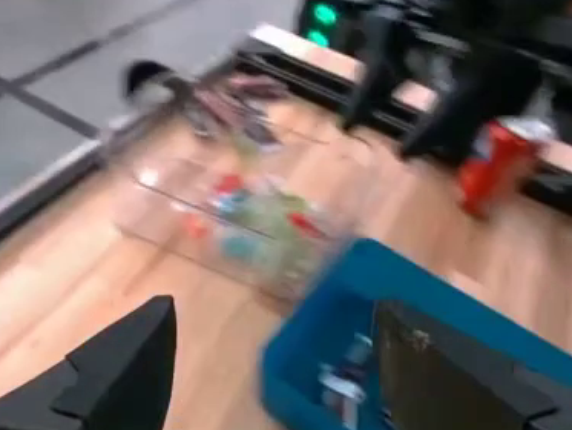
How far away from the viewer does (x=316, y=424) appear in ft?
1.198

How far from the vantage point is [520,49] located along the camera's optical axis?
0.287 meters

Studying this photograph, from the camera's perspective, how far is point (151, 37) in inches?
103.27

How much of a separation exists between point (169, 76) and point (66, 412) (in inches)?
26.14

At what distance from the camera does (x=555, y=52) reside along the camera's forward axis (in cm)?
27.8

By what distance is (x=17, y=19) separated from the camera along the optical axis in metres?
2.489

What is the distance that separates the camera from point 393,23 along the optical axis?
13.08 inches

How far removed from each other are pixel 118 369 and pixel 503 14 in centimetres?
30.6

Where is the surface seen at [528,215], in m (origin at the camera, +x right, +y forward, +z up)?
(0.314, 0.683, -0.002)

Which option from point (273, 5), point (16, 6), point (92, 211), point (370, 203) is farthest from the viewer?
point (273, 5)

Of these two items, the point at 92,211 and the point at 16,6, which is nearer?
the point at 92,211

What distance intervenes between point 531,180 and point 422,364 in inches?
27.47

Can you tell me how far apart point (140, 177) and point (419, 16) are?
36.4 cm

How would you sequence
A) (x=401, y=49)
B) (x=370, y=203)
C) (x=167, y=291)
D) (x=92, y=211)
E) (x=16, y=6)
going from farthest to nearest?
(x=16, y=6)
(x=370, y=203)
(x=92, y=211)
(x=167, y=291)
(x=401, y=49)

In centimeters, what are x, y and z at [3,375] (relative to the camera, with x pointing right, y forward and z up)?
(-23.0, 37.7, -13.1)

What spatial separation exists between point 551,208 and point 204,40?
2.359 m

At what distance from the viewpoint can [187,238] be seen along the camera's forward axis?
52.4cm

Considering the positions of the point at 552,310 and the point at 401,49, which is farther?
the point at 552,310

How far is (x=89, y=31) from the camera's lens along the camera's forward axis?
2548 mm

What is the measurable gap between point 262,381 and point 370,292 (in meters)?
0.174

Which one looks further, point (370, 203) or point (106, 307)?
point (370, 203)

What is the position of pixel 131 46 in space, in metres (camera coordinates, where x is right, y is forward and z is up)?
(-0.800, 2.515, 0.863)

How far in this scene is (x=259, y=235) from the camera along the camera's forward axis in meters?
0.535
